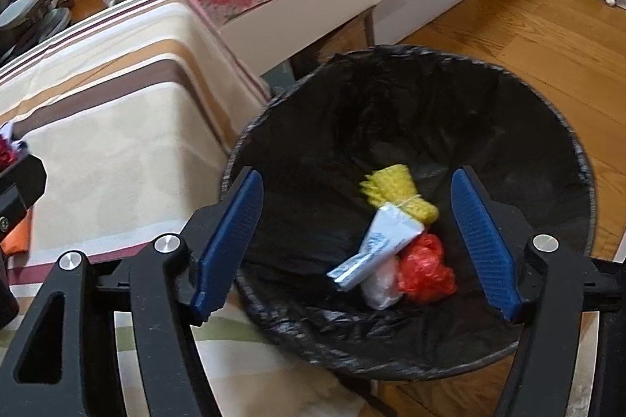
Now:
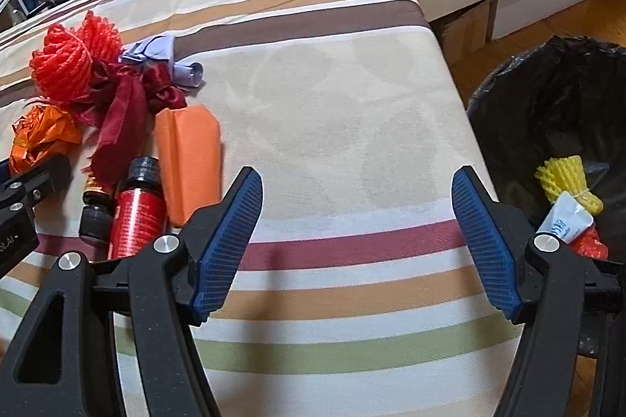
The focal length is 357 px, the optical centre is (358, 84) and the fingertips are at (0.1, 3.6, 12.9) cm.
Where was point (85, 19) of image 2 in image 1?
out of view
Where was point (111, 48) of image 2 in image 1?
out of view
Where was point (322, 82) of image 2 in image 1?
[89, 143]
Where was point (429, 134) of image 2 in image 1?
[141, 176]
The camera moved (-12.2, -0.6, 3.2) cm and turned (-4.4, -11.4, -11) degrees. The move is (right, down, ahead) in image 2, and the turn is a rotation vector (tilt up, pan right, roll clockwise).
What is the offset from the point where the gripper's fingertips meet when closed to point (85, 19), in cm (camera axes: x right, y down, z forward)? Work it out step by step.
Same point in image 1: out of view, so can't triangulate
Depth by eye ≈ 18.3 cm
Right of the camera ≈ -18.1 cm
Down from the camera ≈ -4.3 cm
From the fingertips = (right, down, depth) − fingertips = (-18.1, -4.3, 18.3) − (0.1, 3.6, 12.9) = (-18.2, -7.9, 5.4) cm
Would the fingertips close on that exact spot? no
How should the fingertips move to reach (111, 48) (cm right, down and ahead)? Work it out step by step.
Same point in image 1: out of view, so can't triangulate
Depth by eye ≈ 20.0 cm
Right of the camera ≈ -16.8 cm
Down from the camera ≈ -2.5 cm
From the fingertips = (right, down, depth) − fingertips = (-16.8, -2.5, 20.0) − (0.1, 3.6, 12.9) = (-16.9, -6.1, 7.1) cm
Would the fingertips close on that exact spot? no
